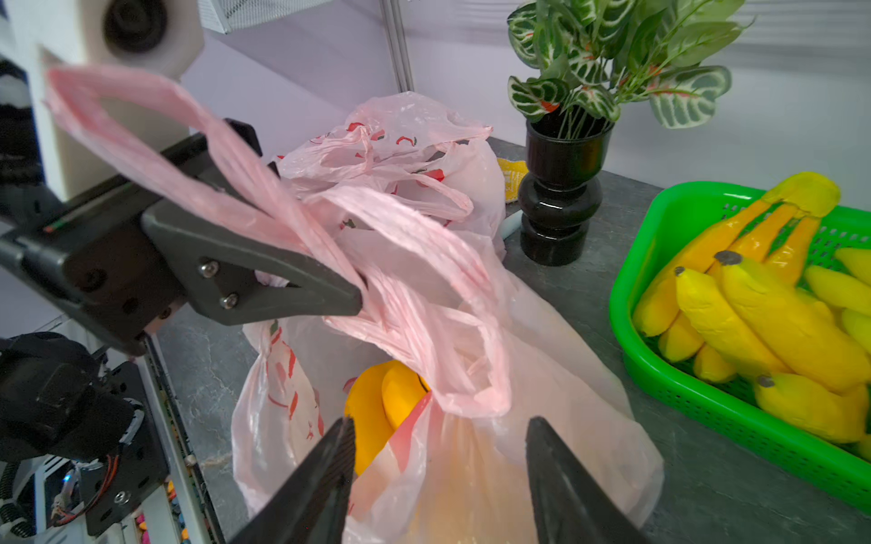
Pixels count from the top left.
**Question:** Hey, is the green basket near x=687, y=206 at most 1 metre away from the gripper's fingertips if you measure in a straight line?
A. Yes B. No
**Answer:** A

**Question:** Does the gripper have to shift right to be in line with the plant pot near x=560, y=189, which stays put?
A. Yes B. No
**Answer:** A

**Question:** Considering only the image's vertical axis, to reach the potted plant, which way does the plant pot near x=560, y=189 need to move?
A. up B. down
**Answer:** A

**Question:** In this photo, is the gripper on the right or the left side of the potted plant?
A. left B. right
**Answer:** A

